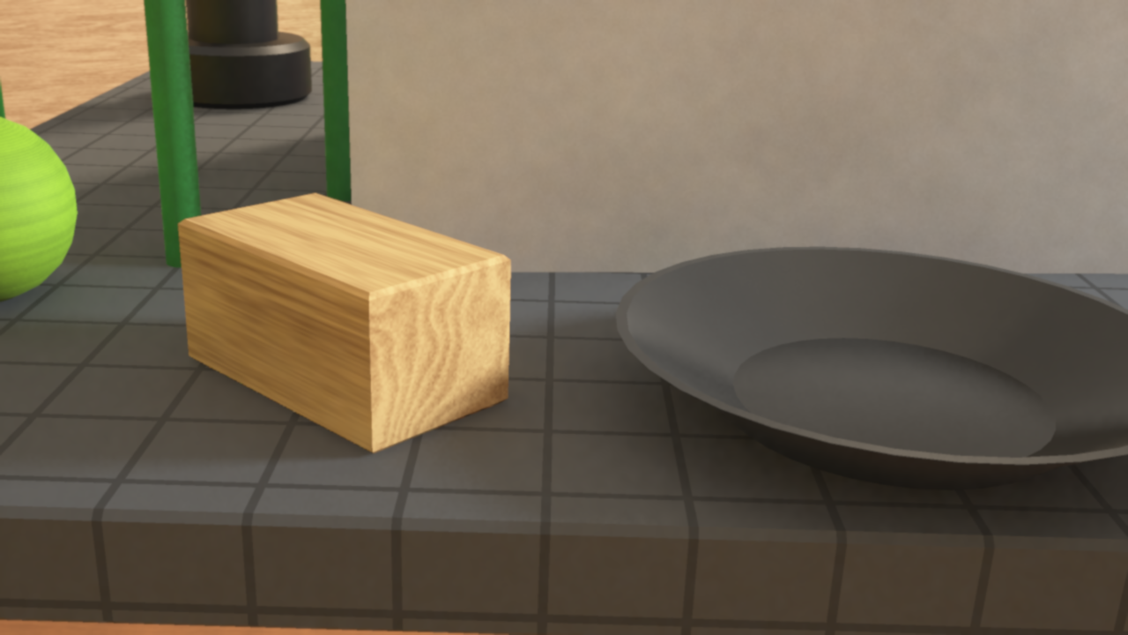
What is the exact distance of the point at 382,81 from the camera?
0.40m

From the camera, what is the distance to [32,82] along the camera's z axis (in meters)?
2.64

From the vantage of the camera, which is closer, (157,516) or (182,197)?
(157,516)

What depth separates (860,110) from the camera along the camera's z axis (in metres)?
0.42

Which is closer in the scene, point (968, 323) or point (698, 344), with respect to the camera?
point (698, 344)

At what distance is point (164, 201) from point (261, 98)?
287 mm

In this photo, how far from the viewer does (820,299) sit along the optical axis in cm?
37.6

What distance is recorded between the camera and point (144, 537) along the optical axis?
264 millimetres

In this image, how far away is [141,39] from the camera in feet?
8.95

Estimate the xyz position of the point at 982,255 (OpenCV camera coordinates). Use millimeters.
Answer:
(155, -23, 443)

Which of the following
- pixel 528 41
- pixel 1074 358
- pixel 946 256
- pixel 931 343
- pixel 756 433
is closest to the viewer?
pixel 756 433

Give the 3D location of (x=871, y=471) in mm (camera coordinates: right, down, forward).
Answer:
(72, 36, 278)

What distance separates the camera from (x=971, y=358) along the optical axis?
35.4 cm

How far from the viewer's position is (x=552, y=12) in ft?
1.30

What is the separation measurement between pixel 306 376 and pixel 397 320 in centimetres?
3.4

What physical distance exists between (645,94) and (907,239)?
0.369ft

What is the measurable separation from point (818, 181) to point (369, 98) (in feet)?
0.53

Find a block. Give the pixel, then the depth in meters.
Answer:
[348, 316], 0.283 meters
